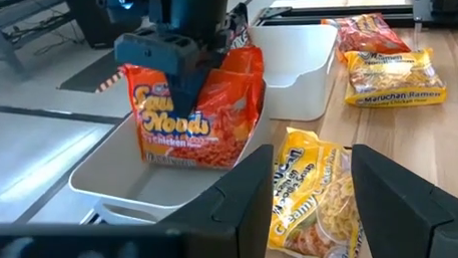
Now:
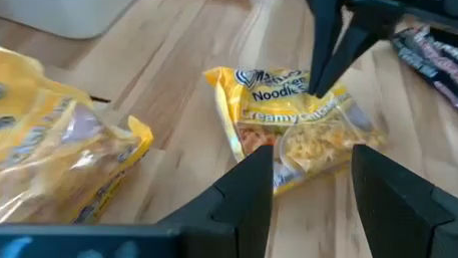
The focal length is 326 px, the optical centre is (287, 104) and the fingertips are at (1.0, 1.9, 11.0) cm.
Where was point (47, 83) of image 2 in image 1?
[321, 143]
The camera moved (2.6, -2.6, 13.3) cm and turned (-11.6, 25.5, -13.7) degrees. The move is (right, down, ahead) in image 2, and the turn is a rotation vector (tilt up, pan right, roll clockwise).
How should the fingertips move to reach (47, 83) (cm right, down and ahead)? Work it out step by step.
Same point in image 1: (321, 143)
Lens distortion: small
Corrected for the turn = (321, 143) rotated by (11.6, -25.5, 13.7) degrees = (170, 66)
Shift in x = 170 - 47 = 123 px
Pixels from centre = 170 - 287 = -117 px
Depth = (focal length × move right - pixels from centre × move ahead) / shift = (326 × 2.6 - (-117) × 13.3) / 123 = (847.6 - (-1556.1)) / 123 = 2403.7 / 123 = 19.5 cm
Right of the camera ≈ -14.5 cm
Down from the camera ≈ -1.2 cm
From the fingertips = (right, down, depth) - fingertips = (-14.5, -1.2, 19.5) - (1.0, 1.9, 11.0) = (-15.5, -3.1, 8.5) cm
Would closing now pinch that exact spot? no
